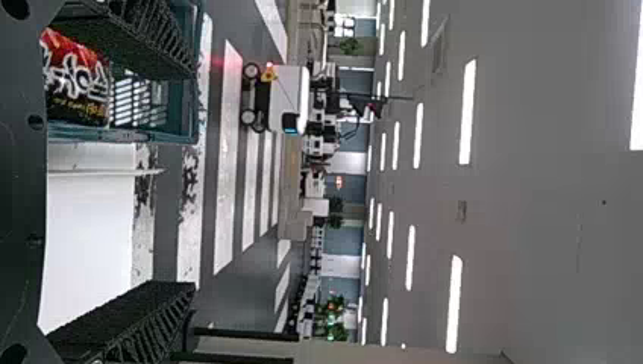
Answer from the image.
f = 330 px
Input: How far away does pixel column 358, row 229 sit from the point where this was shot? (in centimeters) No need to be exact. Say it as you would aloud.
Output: one thousand three hundred fifty-four centimetres
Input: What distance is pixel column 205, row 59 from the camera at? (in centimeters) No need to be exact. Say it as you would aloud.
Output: two hundred sixty-five centimetres
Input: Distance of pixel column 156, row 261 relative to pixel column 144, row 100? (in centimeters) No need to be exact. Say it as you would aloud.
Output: one hundred ninety-one centimetres
